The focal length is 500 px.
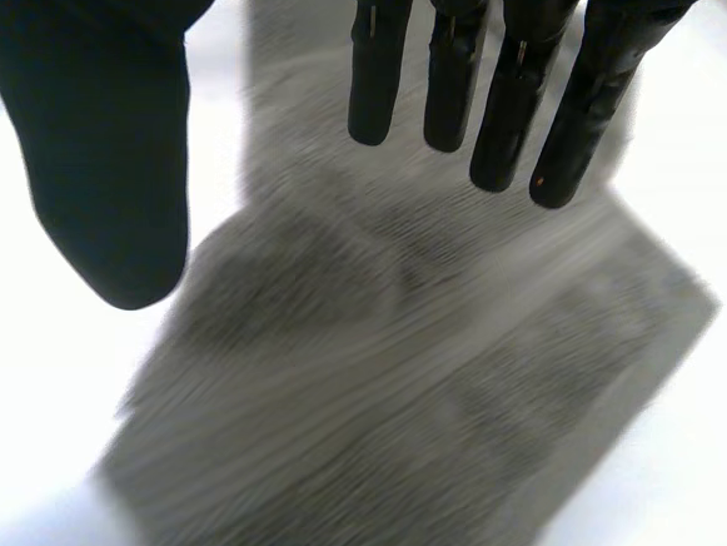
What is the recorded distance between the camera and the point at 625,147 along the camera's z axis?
36.0 cm

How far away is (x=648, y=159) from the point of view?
0.361 metres

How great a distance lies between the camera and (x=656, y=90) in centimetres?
42.2

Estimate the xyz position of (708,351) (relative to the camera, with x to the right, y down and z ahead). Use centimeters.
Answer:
(21.0, 4.7, 29.5)

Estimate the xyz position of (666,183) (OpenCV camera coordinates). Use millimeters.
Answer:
(221, -65, 352)

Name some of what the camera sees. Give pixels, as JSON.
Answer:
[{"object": "towel", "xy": [388, 381]}]

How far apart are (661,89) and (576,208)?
0.208 metres

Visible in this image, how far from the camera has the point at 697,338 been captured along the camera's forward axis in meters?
0.296

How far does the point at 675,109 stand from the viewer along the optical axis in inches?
16.31

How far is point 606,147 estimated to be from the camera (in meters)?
0.352

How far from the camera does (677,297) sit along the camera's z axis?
0.995ft

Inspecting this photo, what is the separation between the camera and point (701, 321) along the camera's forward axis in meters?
0.301
